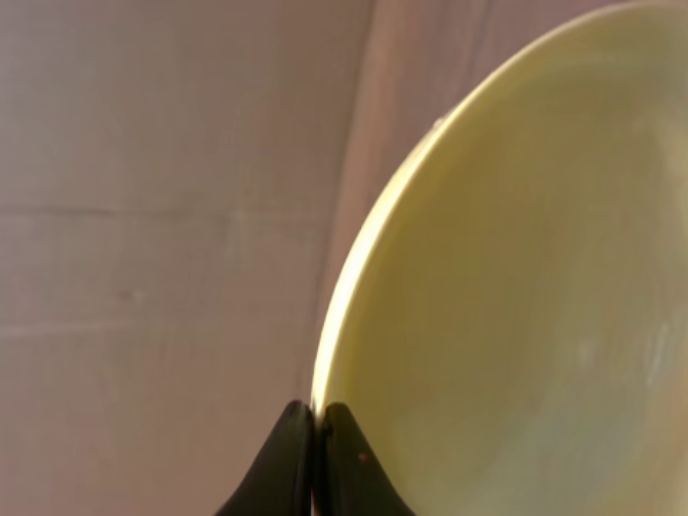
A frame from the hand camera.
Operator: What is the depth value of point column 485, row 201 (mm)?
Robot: The distance between the lens and point column 485, row 201 is 122 mm.
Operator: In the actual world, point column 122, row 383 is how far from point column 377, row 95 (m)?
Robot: The distance of point column 122, row 383 from point column 377, row 95 is about 0.461 m.
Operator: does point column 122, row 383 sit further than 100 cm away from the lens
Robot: no
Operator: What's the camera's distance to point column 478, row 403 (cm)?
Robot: Point column 478, row 403 has a depth from the camera of 13.8 cm.
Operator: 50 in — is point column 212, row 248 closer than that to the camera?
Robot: yes
